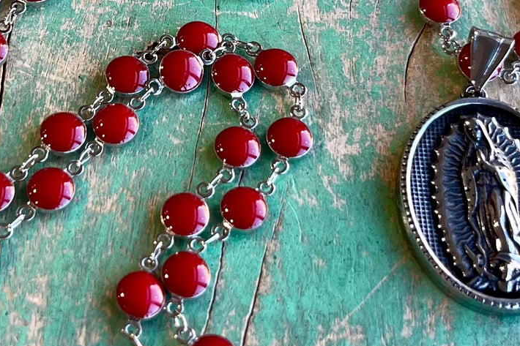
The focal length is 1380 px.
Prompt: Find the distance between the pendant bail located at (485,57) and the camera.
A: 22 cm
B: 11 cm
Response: A: 22 cm

